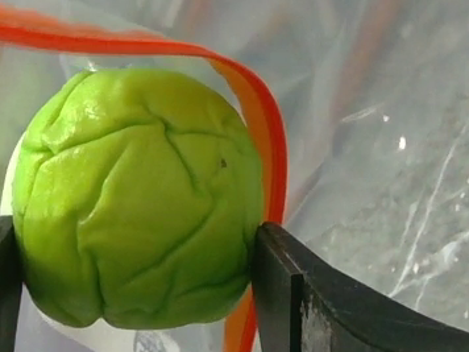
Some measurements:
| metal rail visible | no |
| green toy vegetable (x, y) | (135, 183) |
